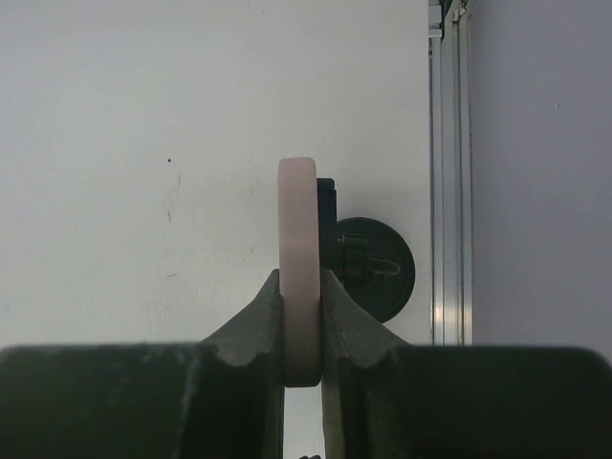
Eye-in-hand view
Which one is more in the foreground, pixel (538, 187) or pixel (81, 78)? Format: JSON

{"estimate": "pixel (538, 187)"}

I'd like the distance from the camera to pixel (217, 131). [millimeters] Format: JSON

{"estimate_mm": 433}

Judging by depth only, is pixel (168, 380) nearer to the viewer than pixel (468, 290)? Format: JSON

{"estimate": true}

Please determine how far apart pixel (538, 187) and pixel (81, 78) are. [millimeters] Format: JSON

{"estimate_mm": 513}

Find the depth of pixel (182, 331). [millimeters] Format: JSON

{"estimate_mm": 414}

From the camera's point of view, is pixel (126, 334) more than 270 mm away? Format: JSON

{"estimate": true}

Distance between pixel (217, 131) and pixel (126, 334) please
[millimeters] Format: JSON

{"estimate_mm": 254}

